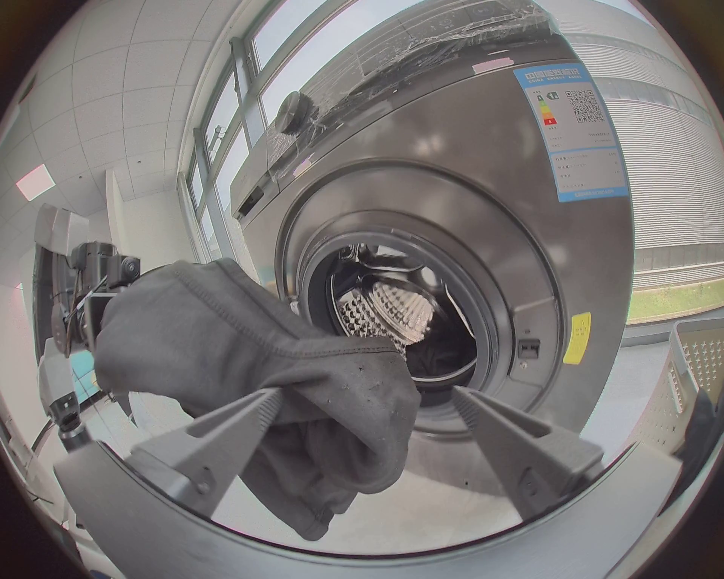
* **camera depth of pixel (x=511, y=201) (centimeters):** 12.1
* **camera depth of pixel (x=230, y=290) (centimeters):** 12.8
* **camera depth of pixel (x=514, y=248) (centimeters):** 13.6
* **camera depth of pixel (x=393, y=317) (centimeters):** 60.9
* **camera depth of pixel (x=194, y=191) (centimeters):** 246.5
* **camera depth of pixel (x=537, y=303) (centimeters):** 13.7
